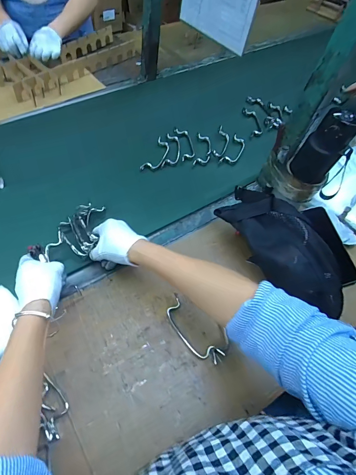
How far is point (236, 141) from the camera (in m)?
0.747
